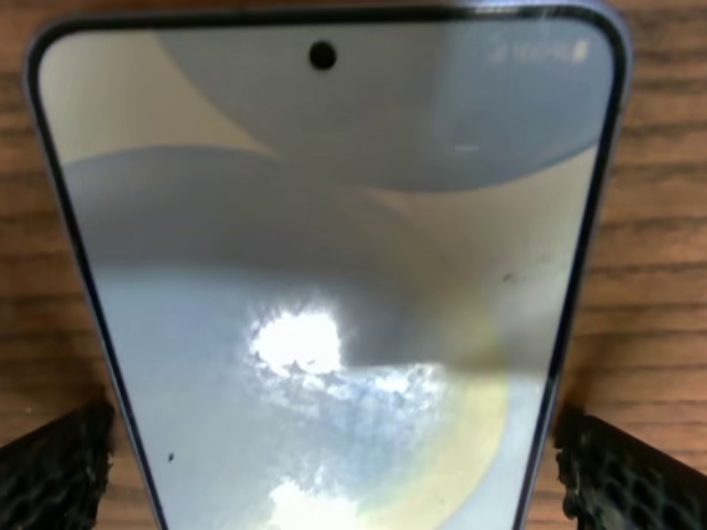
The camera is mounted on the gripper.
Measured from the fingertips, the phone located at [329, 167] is 5.6 centimeters away.
